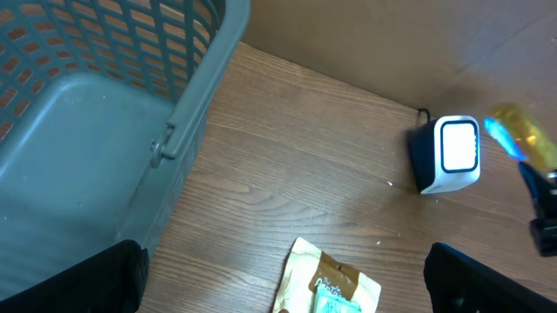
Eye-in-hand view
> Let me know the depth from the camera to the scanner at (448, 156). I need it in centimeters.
~45.8 centimeters
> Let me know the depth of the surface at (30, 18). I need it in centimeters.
~31.9 centimeters
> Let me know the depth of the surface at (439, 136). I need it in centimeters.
~45.4 centimeters
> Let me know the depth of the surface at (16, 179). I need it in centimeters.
~37.5 centimeters
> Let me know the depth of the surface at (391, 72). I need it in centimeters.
~50.0 centimeters
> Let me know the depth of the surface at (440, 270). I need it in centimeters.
~8.3 centimeters
